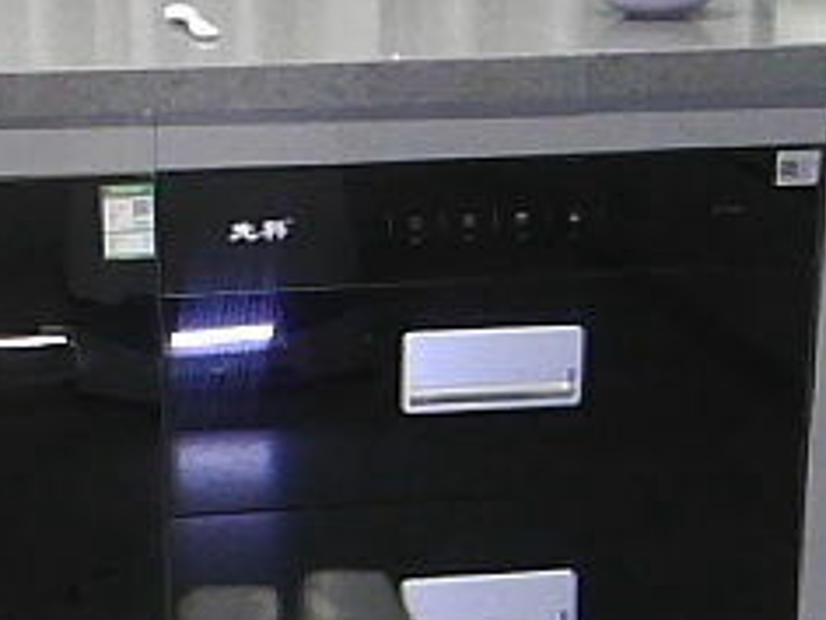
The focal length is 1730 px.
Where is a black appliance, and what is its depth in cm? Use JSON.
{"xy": [498, 383], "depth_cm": 152.8}
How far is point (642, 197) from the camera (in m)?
1.499
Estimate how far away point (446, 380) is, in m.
1.520
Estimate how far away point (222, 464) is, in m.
1.512
